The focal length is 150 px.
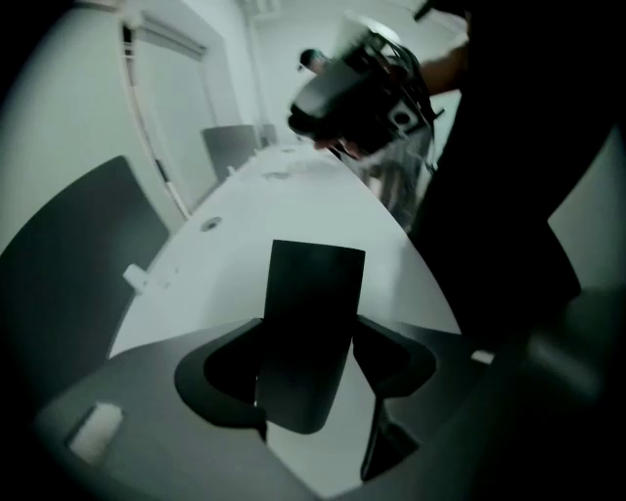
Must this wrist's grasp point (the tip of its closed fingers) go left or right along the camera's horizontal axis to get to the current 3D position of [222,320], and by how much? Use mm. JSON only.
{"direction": "left", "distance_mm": 129}

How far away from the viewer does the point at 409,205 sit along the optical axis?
2.718 feet

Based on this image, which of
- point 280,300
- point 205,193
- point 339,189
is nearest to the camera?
point 280,300

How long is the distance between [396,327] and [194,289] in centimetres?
28.4

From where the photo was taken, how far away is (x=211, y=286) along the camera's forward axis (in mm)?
215

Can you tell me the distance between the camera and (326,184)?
0.517 metres

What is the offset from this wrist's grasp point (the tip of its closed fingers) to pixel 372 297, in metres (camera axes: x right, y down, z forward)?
(0.082, 0.019, 0.094)

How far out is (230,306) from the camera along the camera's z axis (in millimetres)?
190

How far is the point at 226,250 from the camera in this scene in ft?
0.914

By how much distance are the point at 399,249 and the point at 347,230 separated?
0.116 meters

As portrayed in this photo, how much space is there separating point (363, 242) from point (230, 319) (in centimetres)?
26.9

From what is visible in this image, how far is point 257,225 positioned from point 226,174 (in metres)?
0.497

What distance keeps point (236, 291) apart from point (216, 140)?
0.696 meters

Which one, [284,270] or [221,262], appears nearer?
[284,270]

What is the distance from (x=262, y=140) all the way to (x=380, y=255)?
6.238 feet

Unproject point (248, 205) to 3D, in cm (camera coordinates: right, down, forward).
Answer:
(-18.7, -13.1, 41.6)

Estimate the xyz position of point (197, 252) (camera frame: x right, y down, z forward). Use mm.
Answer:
(-246, 7, 273)

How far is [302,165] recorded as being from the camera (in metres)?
0.721

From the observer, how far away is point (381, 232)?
312 millimetres

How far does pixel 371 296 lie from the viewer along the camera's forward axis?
20.6 cm

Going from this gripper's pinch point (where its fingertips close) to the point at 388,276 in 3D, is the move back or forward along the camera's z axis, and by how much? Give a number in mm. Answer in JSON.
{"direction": "forward", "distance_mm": 119}

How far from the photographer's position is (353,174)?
0.594 meters

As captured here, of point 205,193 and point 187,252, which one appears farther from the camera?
point 205,193

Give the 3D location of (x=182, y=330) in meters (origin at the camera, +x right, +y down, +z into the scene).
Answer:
(-0.186, 0.117, 0.157)

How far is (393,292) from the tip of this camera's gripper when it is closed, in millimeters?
156

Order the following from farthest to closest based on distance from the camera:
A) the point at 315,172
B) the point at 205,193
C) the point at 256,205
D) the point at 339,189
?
the point at 205,193 > the point at 315,172 > the point at 339,189 > the point at 256,205

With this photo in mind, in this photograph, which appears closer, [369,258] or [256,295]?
[256,295]
